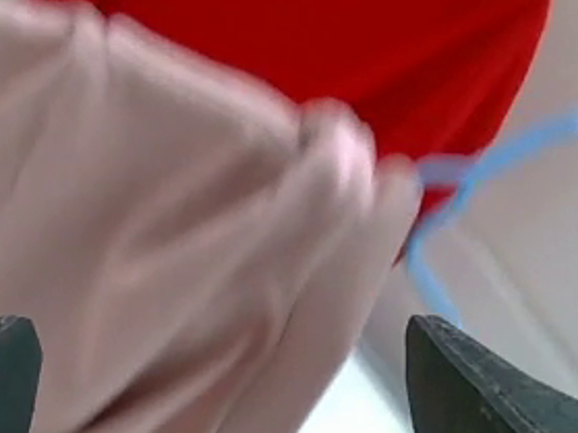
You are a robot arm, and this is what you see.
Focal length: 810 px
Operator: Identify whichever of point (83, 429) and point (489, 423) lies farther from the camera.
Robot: Point (83, 429)
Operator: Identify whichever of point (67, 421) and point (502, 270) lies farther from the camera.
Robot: Point (502, 270)
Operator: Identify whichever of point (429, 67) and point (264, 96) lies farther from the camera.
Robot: Point (264, 96)
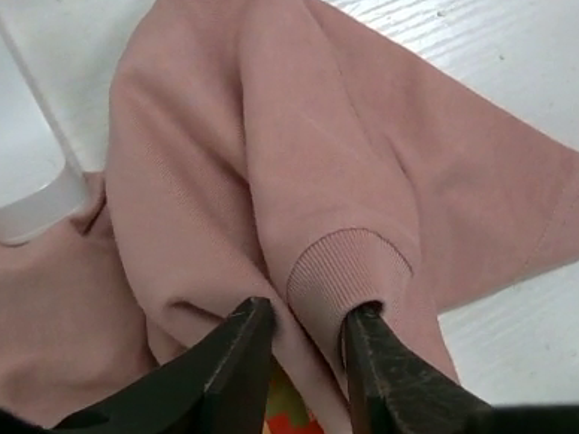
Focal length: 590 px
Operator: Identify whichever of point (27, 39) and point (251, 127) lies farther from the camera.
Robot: Point (27, 39)
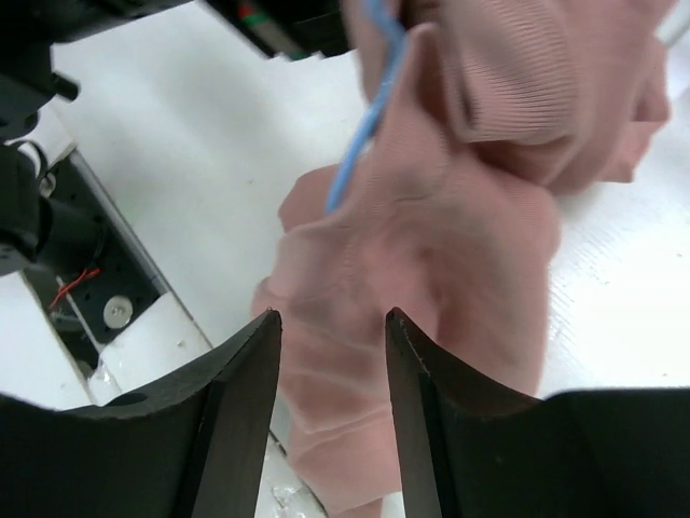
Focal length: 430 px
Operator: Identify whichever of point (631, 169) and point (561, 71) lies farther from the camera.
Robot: Point (631, 169)
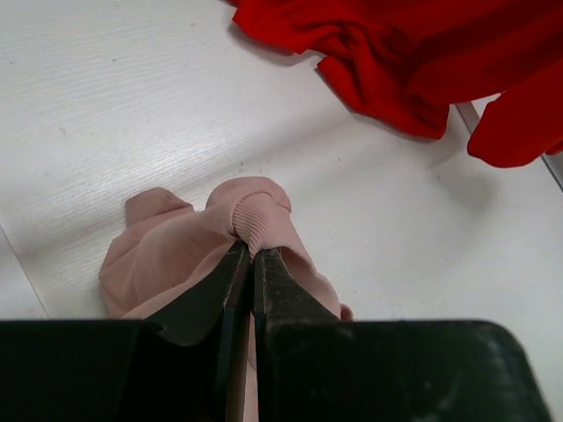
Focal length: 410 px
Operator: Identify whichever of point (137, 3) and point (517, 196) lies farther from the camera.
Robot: Point (517, 196)
